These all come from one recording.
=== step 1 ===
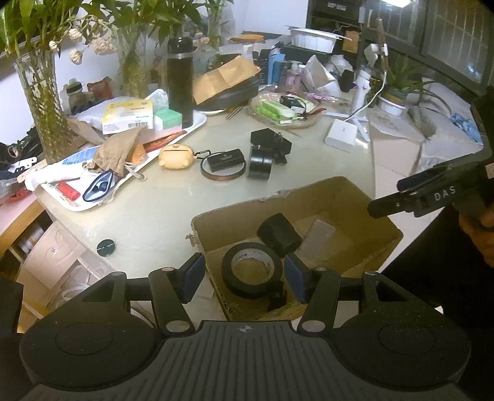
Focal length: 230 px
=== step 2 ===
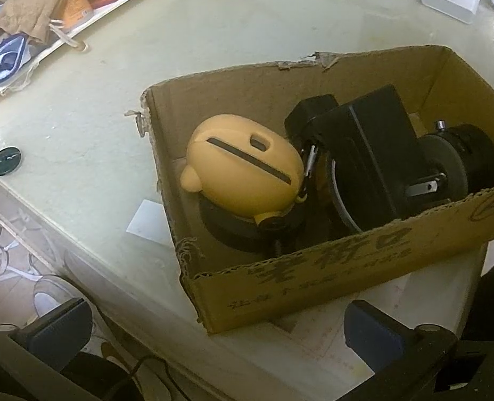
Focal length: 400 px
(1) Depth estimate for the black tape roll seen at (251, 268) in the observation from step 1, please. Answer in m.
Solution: About 0.284 m from the camera.
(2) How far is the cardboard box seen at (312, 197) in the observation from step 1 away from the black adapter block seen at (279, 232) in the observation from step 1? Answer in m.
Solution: Somewhere around 0.078 m.
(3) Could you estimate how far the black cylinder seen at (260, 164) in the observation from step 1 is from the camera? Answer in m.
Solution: The black cylinder seen at (260, 164) in the observation from step 1 sits about 0.393 m away.
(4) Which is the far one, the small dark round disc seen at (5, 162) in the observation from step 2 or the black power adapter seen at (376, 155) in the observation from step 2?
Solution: That's the small dark round disc.
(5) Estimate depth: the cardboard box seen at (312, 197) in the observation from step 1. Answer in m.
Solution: Looks like 0.325 m.
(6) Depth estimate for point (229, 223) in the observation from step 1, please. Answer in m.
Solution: Point (229, 223) in the observation from step 1 sits about 0.280 m away.
